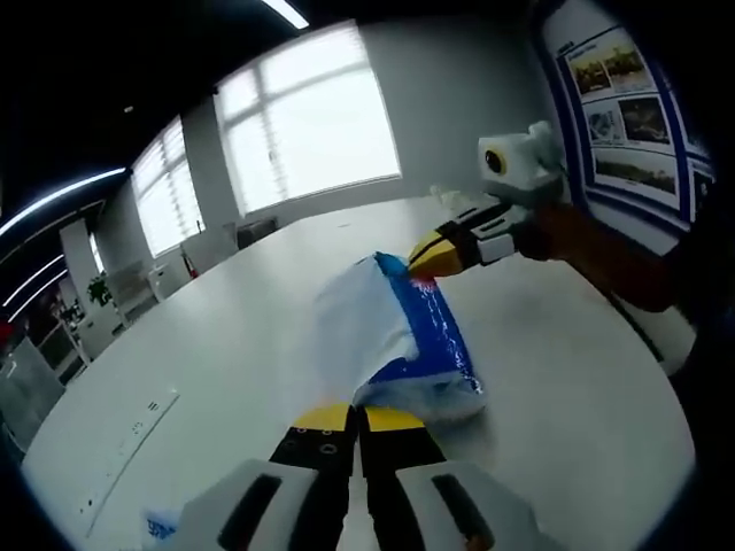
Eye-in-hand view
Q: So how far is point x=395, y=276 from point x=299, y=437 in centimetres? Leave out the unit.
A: 14.4
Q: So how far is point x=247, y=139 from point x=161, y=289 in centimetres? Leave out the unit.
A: 186.1
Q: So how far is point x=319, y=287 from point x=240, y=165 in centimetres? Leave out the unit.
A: 256.5
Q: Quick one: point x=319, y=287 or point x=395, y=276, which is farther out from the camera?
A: point x=319, y=287
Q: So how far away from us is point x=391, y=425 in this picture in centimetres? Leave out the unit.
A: 8.7
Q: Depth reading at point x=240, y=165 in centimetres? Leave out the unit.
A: 217.1
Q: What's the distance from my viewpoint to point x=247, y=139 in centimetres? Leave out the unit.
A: 201.3
